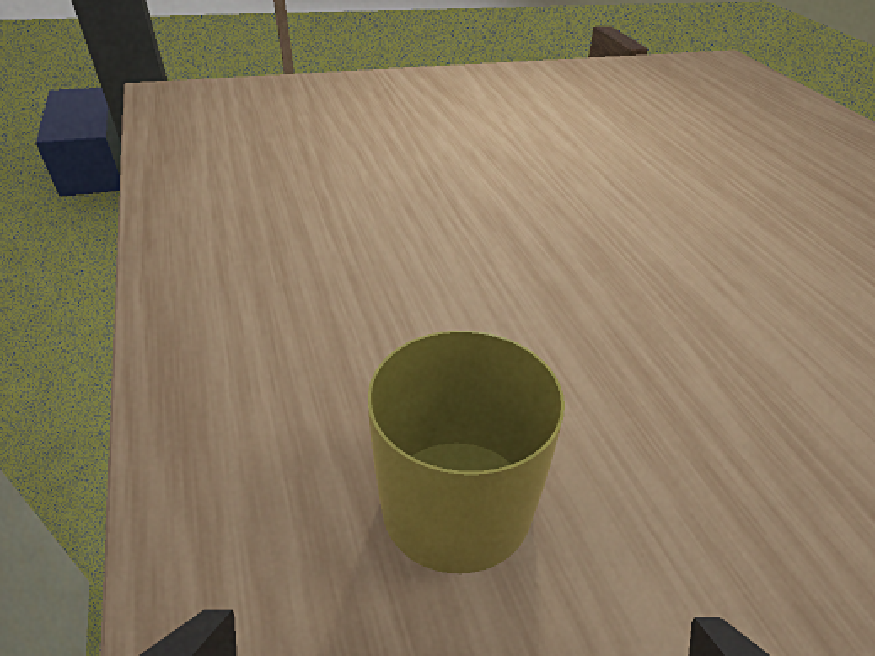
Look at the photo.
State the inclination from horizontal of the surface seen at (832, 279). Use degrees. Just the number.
0

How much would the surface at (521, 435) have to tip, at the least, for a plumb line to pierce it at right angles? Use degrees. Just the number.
87

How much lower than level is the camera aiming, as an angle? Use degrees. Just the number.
40

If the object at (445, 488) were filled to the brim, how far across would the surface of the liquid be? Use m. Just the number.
0.08

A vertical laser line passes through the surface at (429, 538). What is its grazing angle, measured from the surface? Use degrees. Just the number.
3

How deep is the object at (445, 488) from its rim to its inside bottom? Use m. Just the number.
0.08

